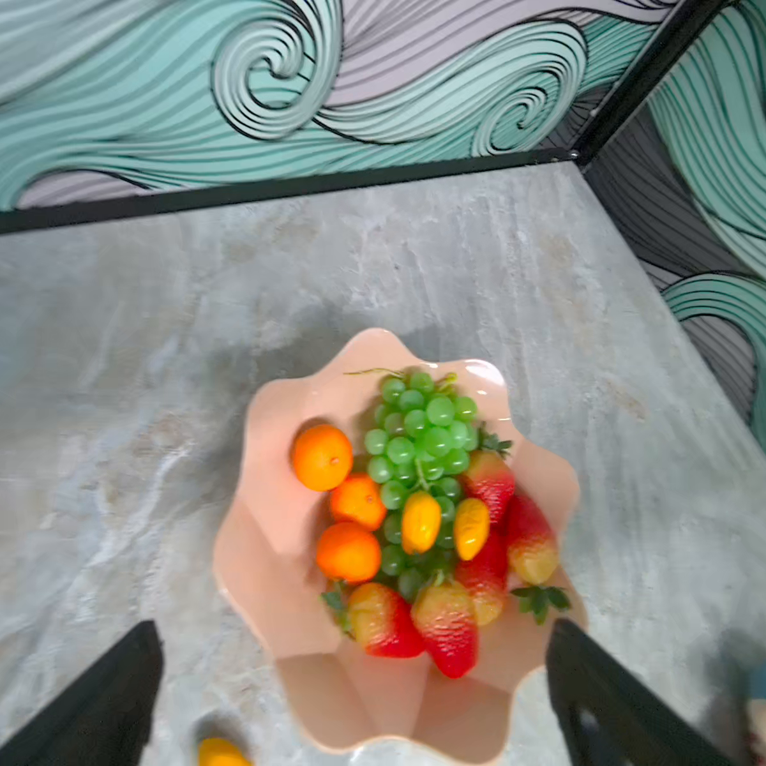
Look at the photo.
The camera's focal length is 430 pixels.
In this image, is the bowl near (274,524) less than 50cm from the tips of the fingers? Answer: yes
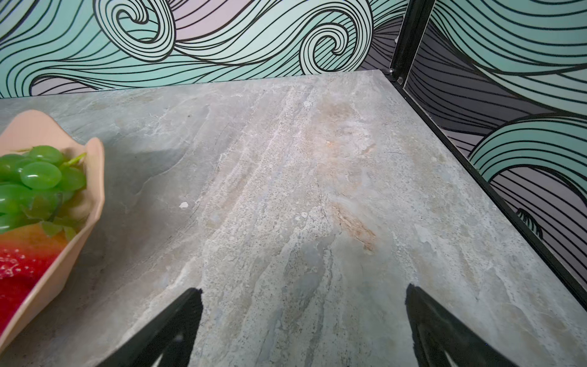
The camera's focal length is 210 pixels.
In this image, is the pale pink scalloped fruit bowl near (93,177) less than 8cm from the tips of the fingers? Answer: no
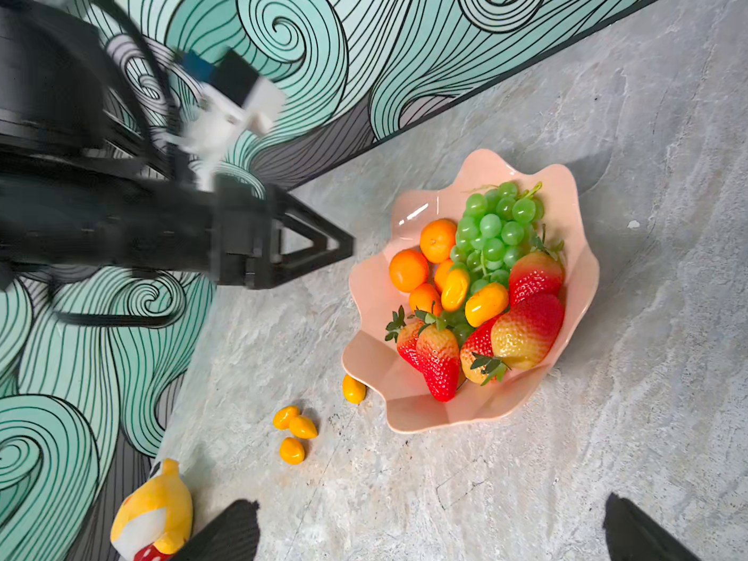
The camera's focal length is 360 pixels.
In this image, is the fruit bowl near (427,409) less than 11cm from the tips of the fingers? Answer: no
